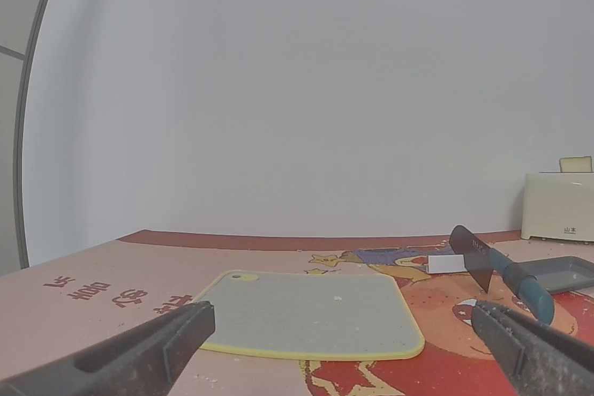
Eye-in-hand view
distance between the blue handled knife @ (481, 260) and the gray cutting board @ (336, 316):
20.9 cm
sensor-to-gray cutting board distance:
28.4 cm
